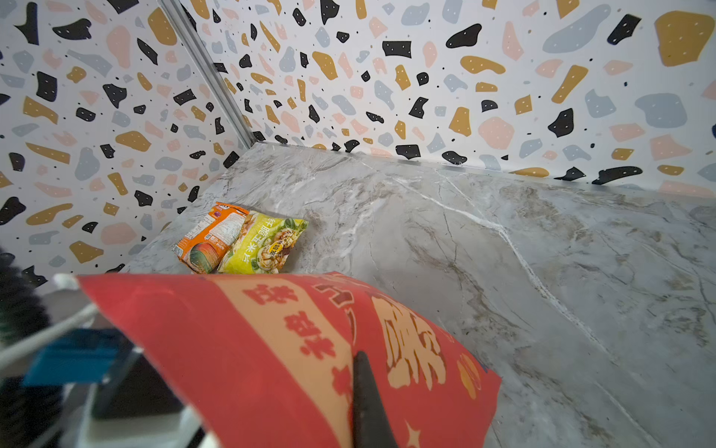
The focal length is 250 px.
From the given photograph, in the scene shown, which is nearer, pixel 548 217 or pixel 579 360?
pixel 579 360

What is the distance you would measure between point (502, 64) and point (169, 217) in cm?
81.1

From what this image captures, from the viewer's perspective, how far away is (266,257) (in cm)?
41.4

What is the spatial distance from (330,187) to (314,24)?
29.1cm

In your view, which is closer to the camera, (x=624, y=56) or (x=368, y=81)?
(x=624, y=56)

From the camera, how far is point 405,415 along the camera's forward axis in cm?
9.0

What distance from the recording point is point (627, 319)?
0.284 metres

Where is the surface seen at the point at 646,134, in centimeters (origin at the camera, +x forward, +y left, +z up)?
(35.3, -41.3, 11.6)

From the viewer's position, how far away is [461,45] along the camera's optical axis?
0.388m

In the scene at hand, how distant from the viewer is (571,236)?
358 millimetres

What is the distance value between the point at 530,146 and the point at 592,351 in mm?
308

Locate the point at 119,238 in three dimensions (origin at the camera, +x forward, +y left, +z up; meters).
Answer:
(0.598, 0.556, -0.036)

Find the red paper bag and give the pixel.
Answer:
(271,349)

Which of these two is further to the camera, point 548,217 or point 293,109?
point 293,109

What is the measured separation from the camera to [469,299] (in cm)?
33.8

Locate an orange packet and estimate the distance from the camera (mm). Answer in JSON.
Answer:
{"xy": [209, 236], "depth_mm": 497}

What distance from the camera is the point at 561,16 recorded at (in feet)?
1.042

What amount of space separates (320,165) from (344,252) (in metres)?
0.267

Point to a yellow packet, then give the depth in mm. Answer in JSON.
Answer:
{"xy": [267, 245], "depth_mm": 430}

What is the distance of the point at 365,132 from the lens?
0.591m
